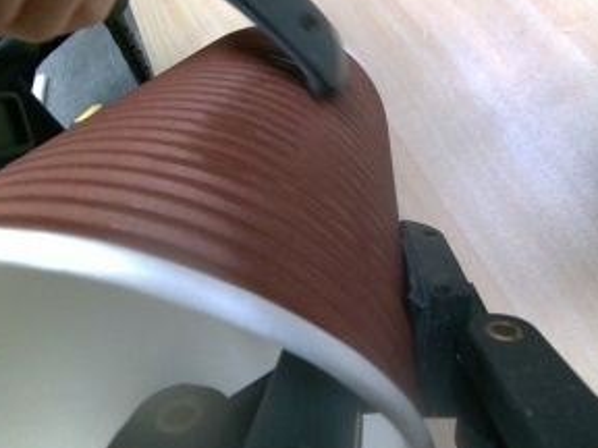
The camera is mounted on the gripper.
<question>Pixel (511,295) — depth? No need to be exact.</question>
<answer>16 cm</answer>
<question>Pixel (466,353) — depth? No need to be exact.</question>
<answer>7 cm</answer>
<question>Pixel (329,420) — depth? No need to be exact.</question>
<answer>6 cm</answer>
<question>Pixel (127,187) — depth? No need to be exact.</question>
<answer>6 cm</answer>
<question>Pixel (549,36) — depth? No need to be exact.</question>
<answer>18 cm</answer>
<question>Pixel (248,92) — depth? No need to be exact.</question>
<answer>9 cm</answer>
<question>For this image, determine the depth of pixel (445,19). No need to be exact.</question>
<answer>21 cm</answer>
